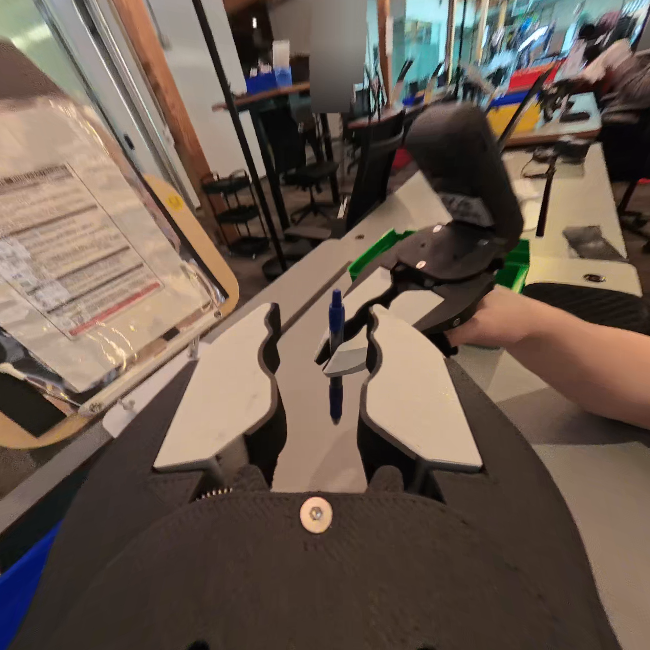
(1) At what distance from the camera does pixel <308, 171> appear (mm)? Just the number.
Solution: 2698
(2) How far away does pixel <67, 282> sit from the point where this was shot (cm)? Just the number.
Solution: 32.4
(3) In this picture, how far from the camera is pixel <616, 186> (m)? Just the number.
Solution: 2.407
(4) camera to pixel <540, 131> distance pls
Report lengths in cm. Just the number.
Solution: 143.5
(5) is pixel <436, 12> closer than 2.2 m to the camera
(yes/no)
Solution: No
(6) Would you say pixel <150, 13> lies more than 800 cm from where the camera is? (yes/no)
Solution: No
